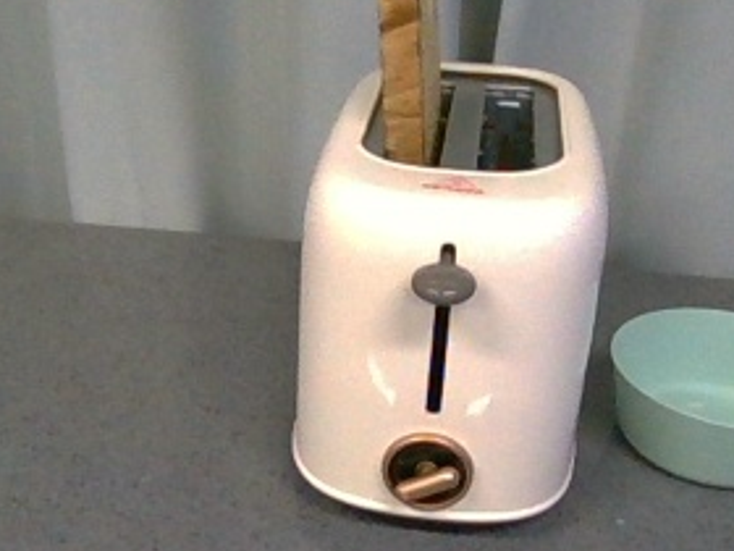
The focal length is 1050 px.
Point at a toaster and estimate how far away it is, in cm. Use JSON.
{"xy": [452, 271], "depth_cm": 39.1}
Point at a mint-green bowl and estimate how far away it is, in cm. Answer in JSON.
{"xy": [732, 397], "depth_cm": 58.5}
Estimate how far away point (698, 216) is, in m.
0.71
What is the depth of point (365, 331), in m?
0.43
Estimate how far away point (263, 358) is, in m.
0.63
